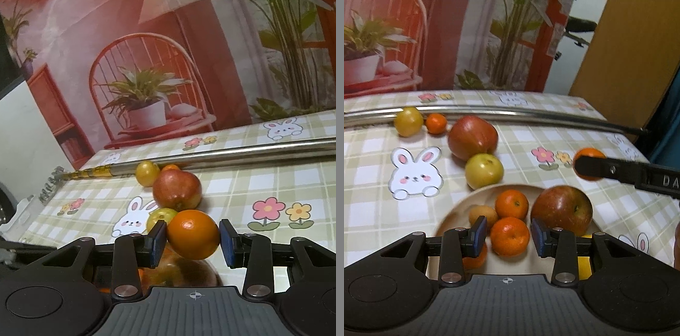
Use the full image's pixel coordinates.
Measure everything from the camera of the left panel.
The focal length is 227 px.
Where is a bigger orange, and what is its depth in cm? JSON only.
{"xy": [193, 234], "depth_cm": 12.7}
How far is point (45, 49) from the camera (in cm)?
65.3
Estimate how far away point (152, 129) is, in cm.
78.8
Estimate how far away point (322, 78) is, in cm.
52.9
